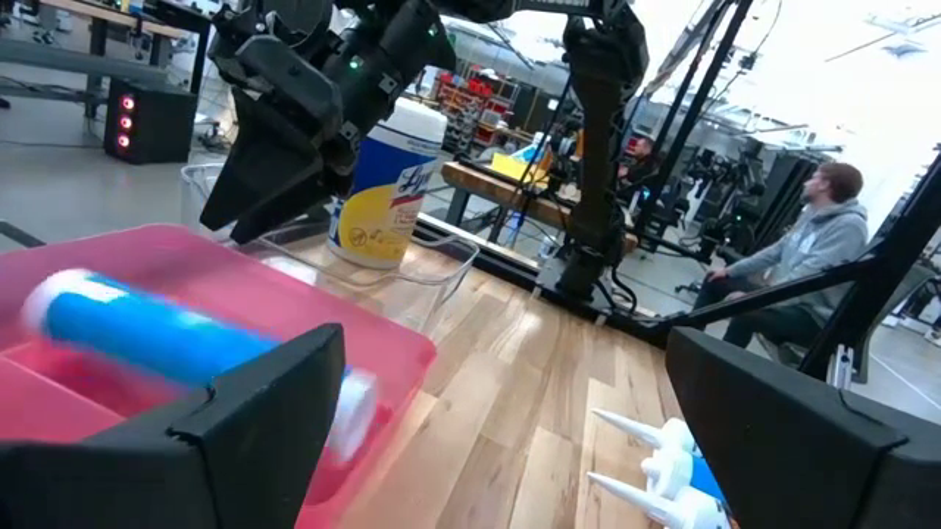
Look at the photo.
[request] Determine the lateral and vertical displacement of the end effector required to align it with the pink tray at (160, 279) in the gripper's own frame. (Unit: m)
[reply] Shift 0.271 m left and 0.087 m down.
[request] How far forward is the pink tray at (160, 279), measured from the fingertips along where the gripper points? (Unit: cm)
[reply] About 26.7 cm, forward only.
